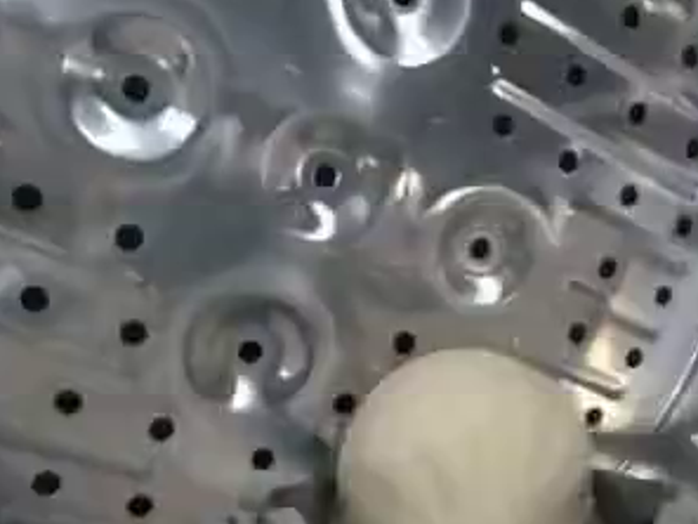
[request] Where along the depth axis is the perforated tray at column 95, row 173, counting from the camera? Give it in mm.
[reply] Close to 198 millimetres.
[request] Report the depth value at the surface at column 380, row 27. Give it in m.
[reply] Depth: 0.210 metres.
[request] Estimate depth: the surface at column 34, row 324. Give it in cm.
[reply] Roughly 20.0 centimetres.
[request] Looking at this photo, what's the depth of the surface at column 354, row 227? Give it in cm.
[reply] Around 21.7 centimetres.
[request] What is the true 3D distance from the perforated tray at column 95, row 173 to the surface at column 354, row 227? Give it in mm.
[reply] About 67 millimetres apart.
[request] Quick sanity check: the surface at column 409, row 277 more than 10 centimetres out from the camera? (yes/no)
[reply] Yes
